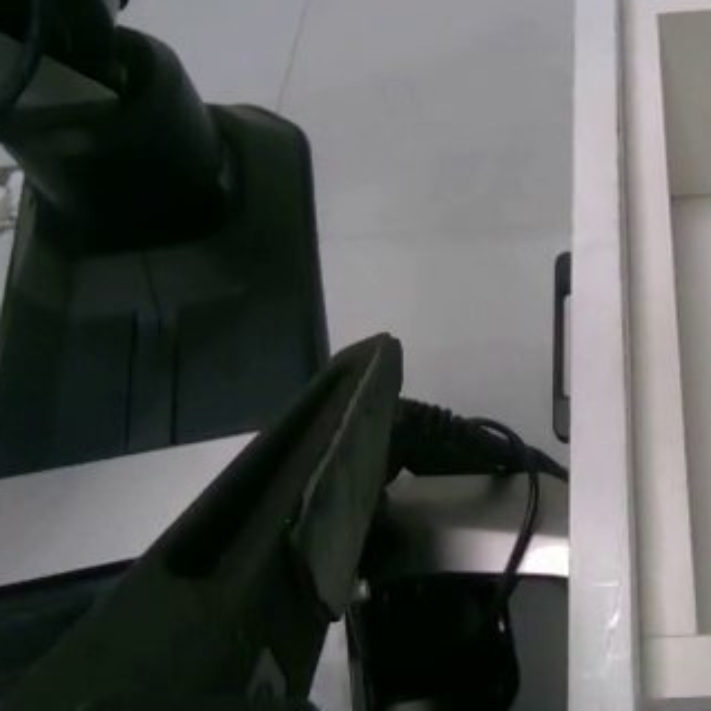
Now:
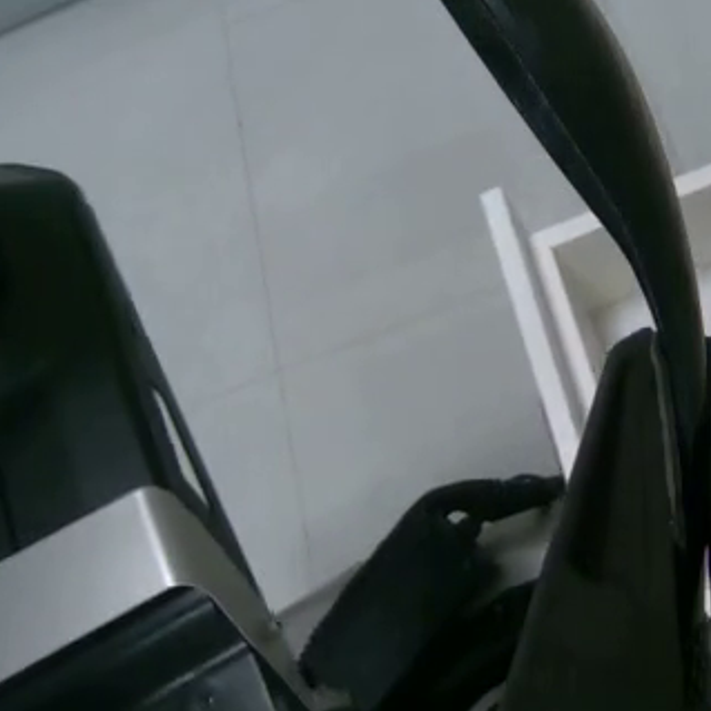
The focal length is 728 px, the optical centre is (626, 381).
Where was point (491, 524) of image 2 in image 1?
[413, 478]
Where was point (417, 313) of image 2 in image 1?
[428, 235]
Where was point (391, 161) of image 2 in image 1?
[462, 75]
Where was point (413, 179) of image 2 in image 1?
[480, 99]
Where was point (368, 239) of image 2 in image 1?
[405, 144]
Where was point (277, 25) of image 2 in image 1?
out of view
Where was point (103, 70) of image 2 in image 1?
out of view
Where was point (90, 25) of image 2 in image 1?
out of view
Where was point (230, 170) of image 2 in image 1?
[285, 39]
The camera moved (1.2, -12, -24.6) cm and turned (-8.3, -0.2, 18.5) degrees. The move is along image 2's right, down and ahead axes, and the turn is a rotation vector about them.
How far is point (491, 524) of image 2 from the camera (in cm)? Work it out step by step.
Match in image 1: (413, 478)
Lens distortion: small
With the camera's turn undone = (413, 478) rotated by (8.3, 0.2, -18.5) degrees = (443, 435)
Shift in y = 435 - 524 = -89 px
Pixels from centre = 435 - 381 = 54 px
Depth = (focal length * move down - pixels from centre * move ahead) / shift = (728 * (-12) - 54 * (-24.6)) / (-89) = (-8736 - (-1328.4)) / (-89) = -7407.6 / (-89) = 83.2 cm
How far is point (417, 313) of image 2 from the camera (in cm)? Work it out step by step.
Match in image 1: (428, 235)
Lens distortion: small
With the camera's turn undone = (428, 235) rotated by (8.3, 0.2, -18.5) degrees = (370, 197)
Shift in y = 197 - 313 = -116 px
Pixels from centre = 197 - 381 = -184 px
Depth = (focal length * move down - pixels from centre * move ahead) / shift = (728 * (-12) - (-184) * (-24.6)) / (-116) = (-8736 - 4526.4) / (-116) = -13262.4 / (-116) = 114.3 cm
